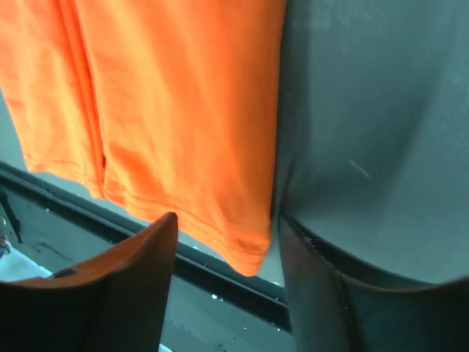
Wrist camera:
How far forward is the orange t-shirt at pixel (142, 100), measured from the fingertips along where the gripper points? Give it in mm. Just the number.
51
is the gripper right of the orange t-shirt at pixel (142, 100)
Yes
